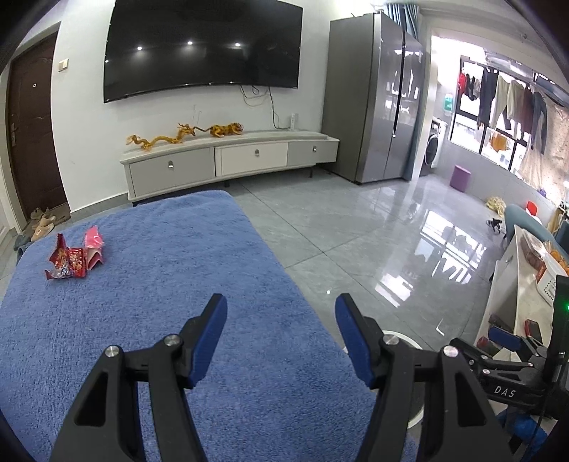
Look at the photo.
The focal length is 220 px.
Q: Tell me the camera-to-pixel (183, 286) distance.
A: 0.26 metres.
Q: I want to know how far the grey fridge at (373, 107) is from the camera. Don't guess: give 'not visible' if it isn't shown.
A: 1.48 metres.
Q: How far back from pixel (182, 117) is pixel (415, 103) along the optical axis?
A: 0.41 metres.
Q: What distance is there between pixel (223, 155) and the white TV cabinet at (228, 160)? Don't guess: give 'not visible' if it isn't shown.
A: 0.06 metres.
